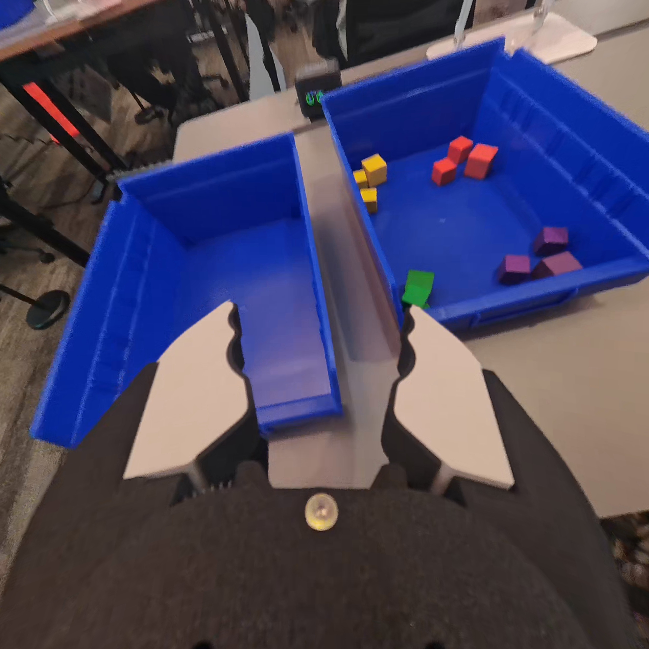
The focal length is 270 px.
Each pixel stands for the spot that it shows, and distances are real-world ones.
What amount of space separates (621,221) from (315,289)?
0.259 metres

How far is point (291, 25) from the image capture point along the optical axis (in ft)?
9.068

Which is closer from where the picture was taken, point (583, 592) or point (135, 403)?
point (583, 592)

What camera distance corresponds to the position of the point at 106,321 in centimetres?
25.4

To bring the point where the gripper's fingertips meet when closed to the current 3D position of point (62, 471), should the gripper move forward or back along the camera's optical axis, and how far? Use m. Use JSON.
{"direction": "back", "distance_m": 0.086}

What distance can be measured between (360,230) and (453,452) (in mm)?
322

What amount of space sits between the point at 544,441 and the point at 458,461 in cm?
2.4

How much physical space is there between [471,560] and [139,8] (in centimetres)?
196.7

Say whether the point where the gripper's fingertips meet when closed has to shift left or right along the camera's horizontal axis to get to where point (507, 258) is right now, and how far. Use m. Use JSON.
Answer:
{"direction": "right", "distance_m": 0.179}

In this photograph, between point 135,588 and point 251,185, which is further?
point 251,185

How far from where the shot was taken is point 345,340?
284 mm

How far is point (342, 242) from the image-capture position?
13.61 inches

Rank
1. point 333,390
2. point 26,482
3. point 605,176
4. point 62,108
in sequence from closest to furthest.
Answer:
point 333,390
point 605,176
point 26,482
point 62,108

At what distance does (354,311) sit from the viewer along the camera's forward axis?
29.8cm

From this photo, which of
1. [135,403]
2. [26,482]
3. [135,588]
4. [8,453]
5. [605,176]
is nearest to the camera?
[135,588]

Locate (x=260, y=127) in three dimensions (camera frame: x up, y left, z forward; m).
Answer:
(0.371, 0.120, 0.512)

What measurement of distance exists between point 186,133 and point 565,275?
68.4 centimetres

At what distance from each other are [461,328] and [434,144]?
290 mm

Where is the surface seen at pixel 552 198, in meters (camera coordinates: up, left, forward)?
(0.129, -0.234, 0.279)

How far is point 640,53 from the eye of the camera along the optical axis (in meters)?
0.398

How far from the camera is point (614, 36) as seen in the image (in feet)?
1.402

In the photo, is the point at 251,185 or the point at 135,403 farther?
the point at 251,185

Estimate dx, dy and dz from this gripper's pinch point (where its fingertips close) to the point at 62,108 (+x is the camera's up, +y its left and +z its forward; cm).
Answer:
(127.6, 155.6, 147.6)

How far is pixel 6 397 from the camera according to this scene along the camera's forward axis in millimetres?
1308

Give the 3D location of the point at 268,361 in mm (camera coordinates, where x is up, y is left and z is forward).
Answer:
(-39, 59, 288)

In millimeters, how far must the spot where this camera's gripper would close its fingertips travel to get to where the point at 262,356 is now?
168

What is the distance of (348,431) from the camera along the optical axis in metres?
0.244
